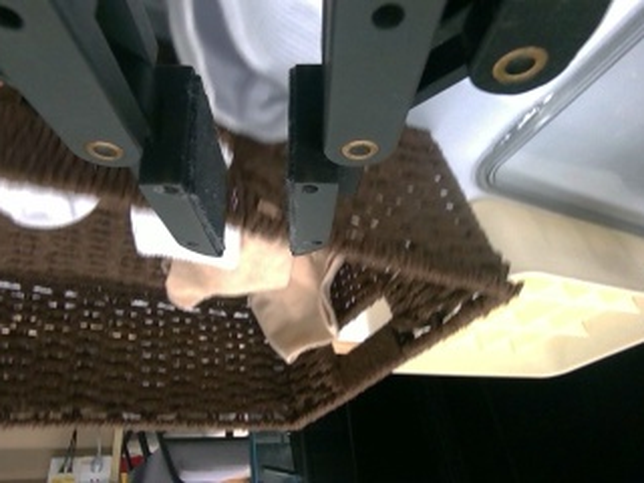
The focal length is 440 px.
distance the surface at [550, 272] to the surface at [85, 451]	1.43 meters
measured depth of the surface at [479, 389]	1.50 meters
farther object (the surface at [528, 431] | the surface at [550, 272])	the surface at [528, 431]
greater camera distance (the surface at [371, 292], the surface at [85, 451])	the surface at [85, 451]
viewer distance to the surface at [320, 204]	0.08 meters
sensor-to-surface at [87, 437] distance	1.29 meters
